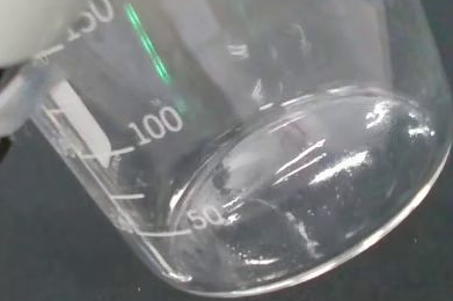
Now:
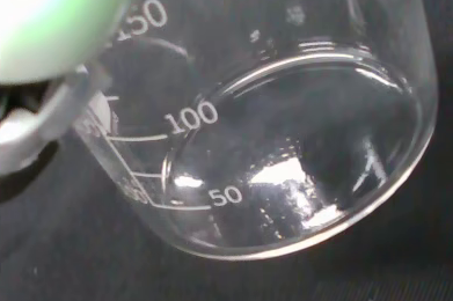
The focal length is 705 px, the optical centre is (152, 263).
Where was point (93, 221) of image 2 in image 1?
out of view
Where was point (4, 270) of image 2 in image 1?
out of view
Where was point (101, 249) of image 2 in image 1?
out of view
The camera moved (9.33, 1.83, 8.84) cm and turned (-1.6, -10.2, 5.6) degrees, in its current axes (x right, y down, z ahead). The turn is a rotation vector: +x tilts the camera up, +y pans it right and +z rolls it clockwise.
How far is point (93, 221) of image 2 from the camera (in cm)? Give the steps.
Match in image 1: out of view, so can't triangulate
Depth by eye ≈ 16.9 cm
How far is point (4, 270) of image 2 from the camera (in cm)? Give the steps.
Match in image 1: out of view, so can't triangulate
Depth by eye ≈ 17.2 cm
